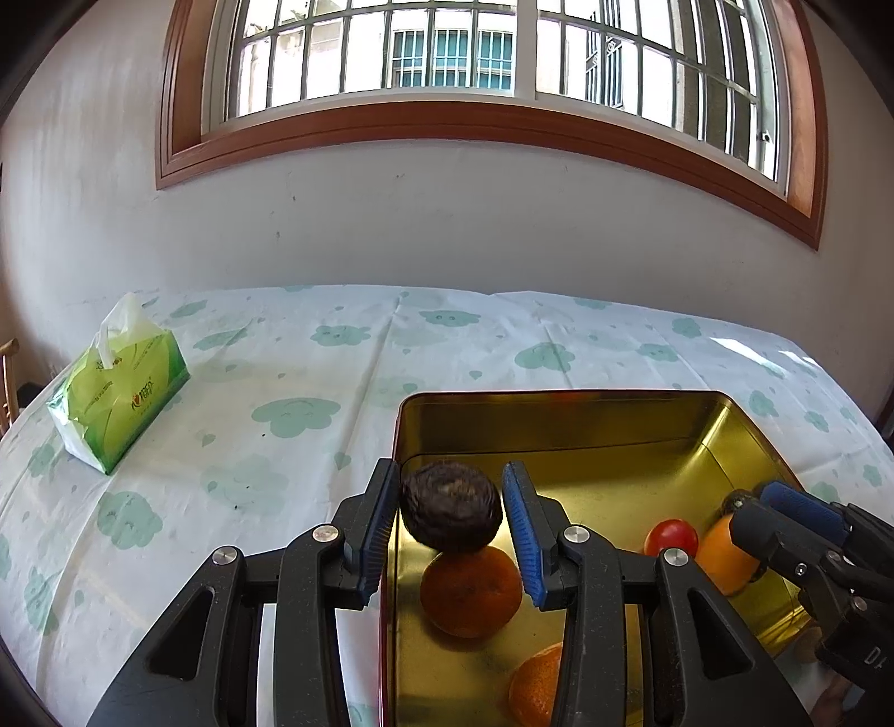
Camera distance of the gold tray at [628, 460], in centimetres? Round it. 21 cm or so.
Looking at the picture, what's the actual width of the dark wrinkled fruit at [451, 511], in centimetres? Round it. Close to 3 cm.
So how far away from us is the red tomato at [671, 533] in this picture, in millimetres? Looks like 133 mm.
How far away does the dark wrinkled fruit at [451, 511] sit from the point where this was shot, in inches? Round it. Maybe 4 in.
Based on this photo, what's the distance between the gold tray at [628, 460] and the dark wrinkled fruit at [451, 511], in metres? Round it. Somewhere around 0.16 m.
